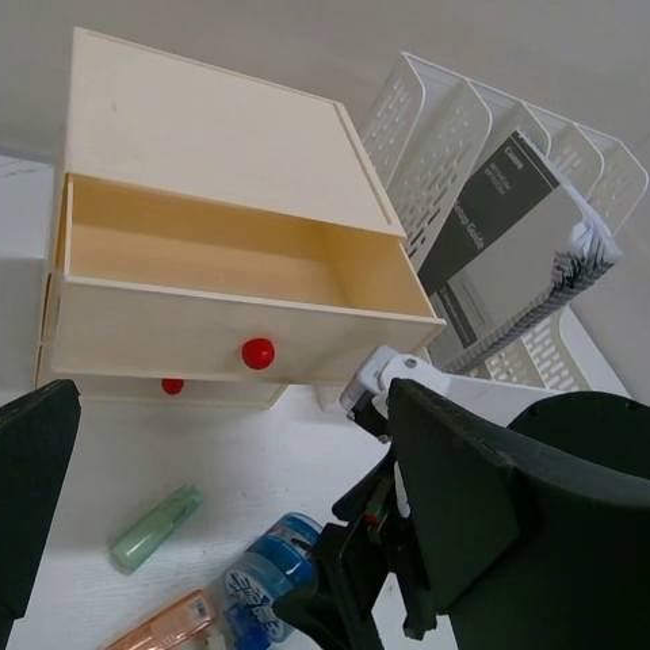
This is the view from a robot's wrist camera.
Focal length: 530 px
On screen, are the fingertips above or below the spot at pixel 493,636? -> Above
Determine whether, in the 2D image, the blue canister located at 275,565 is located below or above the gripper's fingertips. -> Below
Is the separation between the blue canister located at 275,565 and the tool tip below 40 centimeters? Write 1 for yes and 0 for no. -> 1
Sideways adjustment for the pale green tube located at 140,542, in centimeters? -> Left 7.8 centimeters
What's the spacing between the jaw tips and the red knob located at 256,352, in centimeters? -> 15.2 centimeters
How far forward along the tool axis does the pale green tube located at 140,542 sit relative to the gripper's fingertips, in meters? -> 0.047 meters
